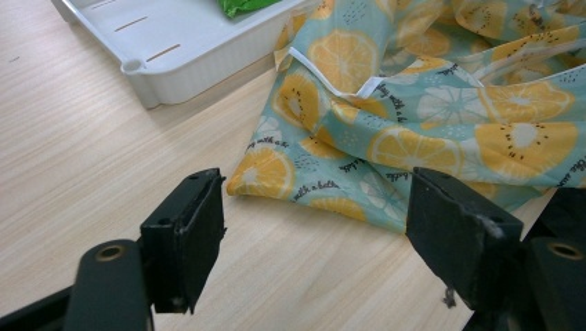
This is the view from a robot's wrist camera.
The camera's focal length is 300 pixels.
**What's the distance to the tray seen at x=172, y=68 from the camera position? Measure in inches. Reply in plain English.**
In this image, the depth of the tray seen at x=172, y=68 is roughly 8.3 in.

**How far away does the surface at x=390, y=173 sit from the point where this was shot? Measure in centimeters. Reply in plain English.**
The z-distance from the camera to the surface at x=390, y=173 is 18.4 cm.

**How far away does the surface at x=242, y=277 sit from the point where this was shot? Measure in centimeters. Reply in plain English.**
From the viewpoint of this photo, the surface at x=242, y=277 is 17.0 cm away.

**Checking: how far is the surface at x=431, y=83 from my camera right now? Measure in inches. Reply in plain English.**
Along the camera's viewing axis, the surface at x=431, y=83 is 7.4 in out.

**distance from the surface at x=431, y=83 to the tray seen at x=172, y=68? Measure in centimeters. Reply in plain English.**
The direct distance between the surface at x=431, y=83 and the tray seen at x=172, y=68 works out to 17.5 cm.

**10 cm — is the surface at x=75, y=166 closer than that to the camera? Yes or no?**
No

